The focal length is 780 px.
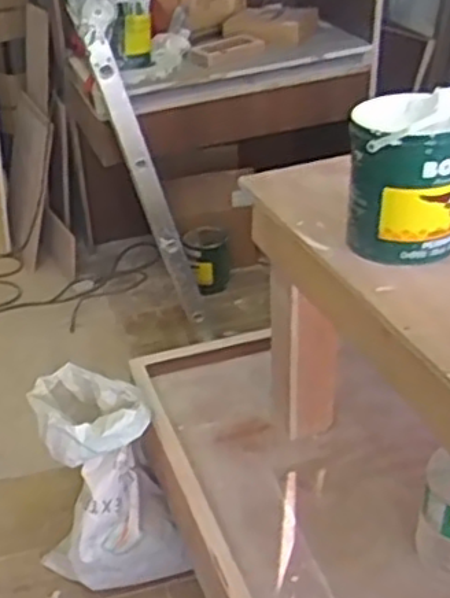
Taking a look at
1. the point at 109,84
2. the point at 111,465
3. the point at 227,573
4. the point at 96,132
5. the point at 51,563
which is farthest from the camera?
the point at 96,132

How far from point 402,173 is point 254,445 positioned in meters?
0.72

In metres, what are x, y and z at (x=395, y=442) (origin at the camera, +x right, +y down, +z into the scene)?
(0.347, 0.299, 1.648)

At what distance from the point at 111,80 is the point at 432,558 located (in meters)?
1.33

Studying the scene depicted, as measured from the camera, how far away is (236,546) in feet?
4.51

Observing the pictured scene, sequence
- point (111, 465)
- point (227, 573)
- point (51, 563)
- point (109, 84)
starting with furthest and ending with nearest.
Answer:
point (109, 84) > point (51, 563) > point (111, 465) > point (227, 573)

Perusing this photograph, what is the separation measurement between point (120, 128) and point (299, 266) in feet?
3.13

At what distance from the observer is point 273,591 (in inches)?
51.73

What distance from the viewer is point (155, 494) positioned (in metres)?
1.77

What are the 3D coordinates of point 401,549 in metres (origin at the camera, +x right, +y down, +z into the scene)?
(0.312, 0.450, 1.416)

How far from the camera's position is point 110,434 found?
1.55 m

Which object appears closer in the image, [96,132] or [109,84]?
[109,84]

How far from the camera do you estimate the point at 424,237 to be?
1.17m

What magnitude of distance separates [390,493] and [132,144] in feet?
3.67

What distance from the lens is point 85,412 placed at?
5.882 ft

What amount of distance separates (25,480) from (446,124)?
55.34 inches

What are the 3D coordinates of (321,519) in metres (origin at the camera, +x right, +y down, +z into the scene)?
(0.180, 0.416, 1.475)

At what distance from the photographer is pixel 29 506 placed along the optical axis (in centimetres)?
197.0

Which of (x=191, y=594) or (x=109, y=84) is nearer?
(x=191, y=594)

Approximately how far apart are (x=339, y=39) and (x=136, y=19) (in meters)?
0.64

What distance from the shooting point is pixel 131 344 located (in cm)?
256.6

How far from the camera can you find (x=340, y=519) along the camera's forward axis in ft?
4.87

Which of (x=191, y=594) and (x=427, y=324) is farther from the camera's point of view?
(x=191, y=594)
